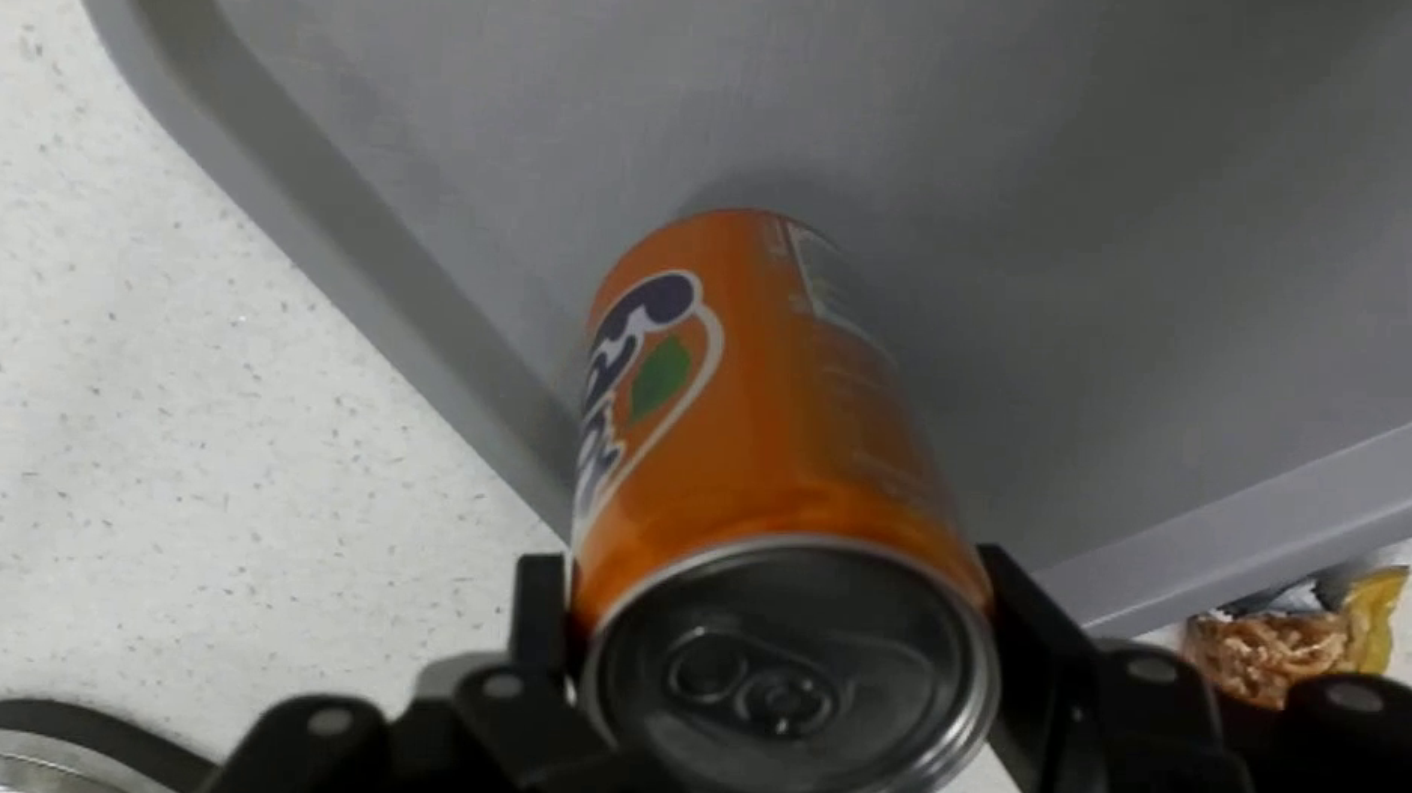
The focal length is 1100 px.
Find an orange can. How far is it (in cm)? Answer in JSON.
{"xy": [779, 601], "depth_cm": 14.4}
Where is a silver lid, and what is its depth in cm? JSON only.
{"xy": [792, 668], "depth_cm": 14.9}
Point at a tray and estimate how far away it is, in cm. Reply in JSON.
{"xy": [1153, 169], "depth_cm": 23.0}
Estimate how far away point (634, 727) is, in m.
0.154
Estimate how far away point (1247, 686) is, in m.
0.293
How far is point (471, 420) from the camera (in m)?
0.269
